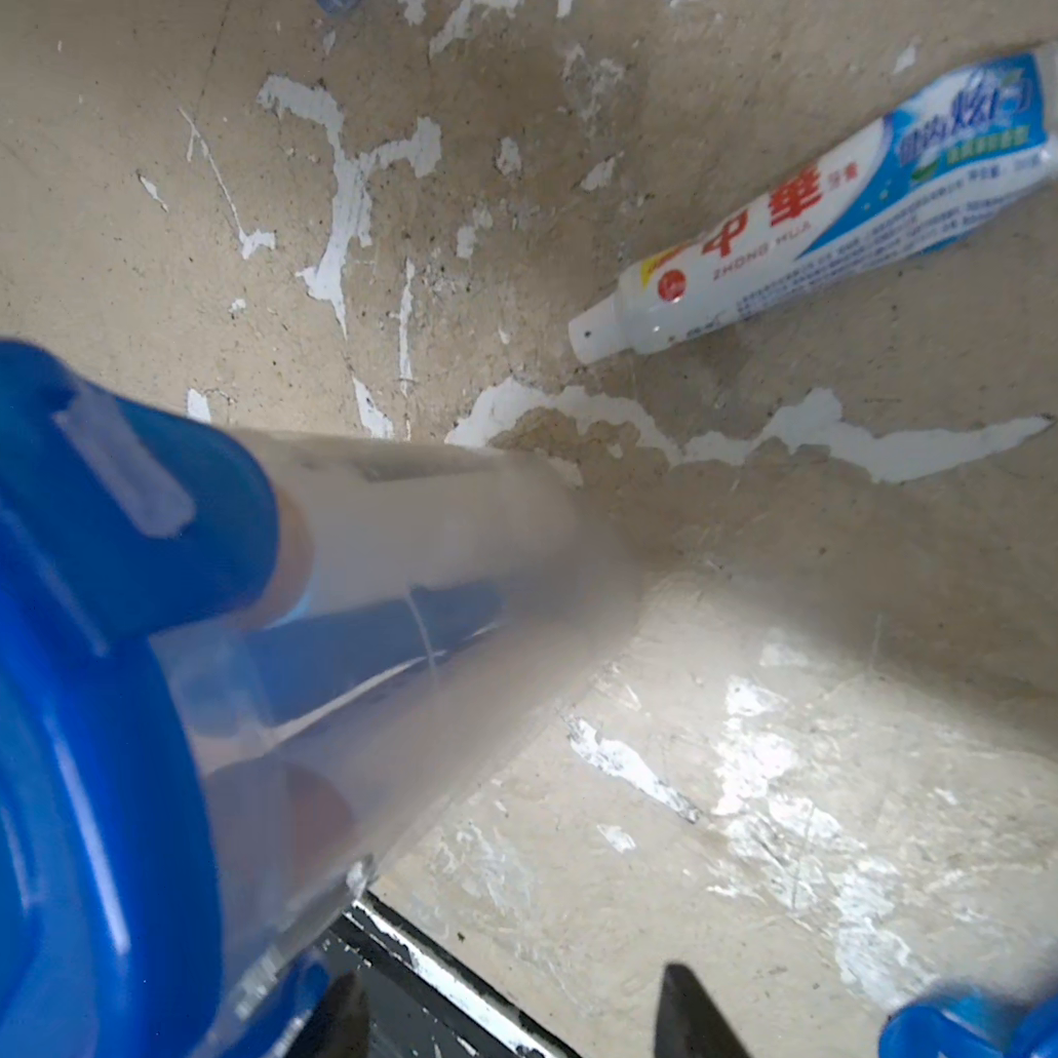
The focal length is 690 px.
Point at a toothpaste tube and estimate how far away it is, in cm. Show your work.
Location: (978, 139)
Edge pixels: (811, 165), (868, 270)
Size in pixels = √((868 - 811)² + (270 - 165)²) = 119 px
Actual size ≈ 2.3 cm
Depth = focal length × actual size / size in pixels = 690 × 2.3 / 119 = 13.3 cm
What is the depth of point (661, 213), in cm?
16.4
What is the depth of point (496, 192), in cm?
18.3
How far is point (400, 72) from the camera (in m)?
0.190
